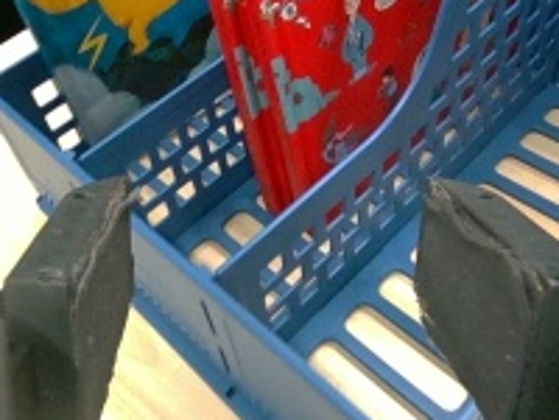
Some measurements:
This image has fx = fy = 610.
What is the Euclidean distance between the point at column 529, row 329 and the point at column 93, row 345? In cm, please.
5.3cm
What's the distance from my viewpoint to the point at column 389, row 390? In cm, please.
26.3cm
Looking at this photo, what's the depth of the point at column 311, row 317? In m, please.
0.282m
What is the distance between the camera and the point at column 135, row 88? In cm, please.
32.6cm
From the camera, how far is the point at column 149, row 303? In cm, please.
28.9cm
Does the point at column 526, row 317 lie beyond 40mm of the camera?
yes
